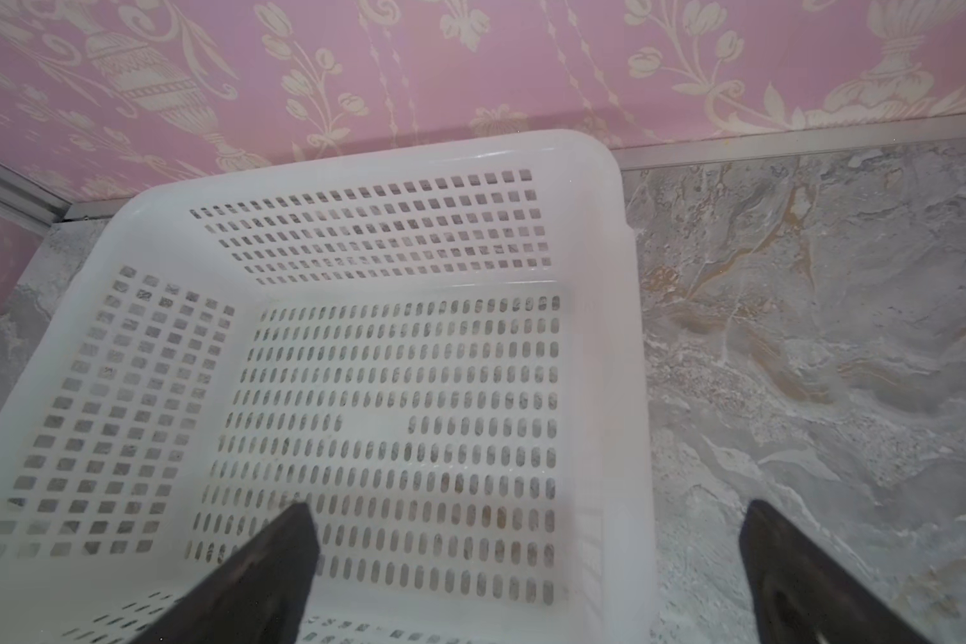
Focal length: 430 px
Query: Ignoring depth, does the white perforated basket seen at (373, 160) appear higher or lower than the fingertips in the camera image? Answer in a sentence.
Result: In the camera image, the white perforated basket seen at (373, 160) appears higher than the fingertips.
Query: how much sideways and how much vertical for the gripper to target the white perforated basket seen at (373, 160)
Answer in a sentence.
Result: That's 0.089 meters to the left and 0.029 meters up.
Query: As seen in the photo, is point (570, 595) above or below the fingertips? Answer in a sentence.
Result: Point (570, 595) appears below the fingertips in the photo.
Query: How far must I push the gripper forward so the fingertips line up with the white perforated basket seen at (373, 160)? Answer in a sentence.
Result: It's 0.204 meters.
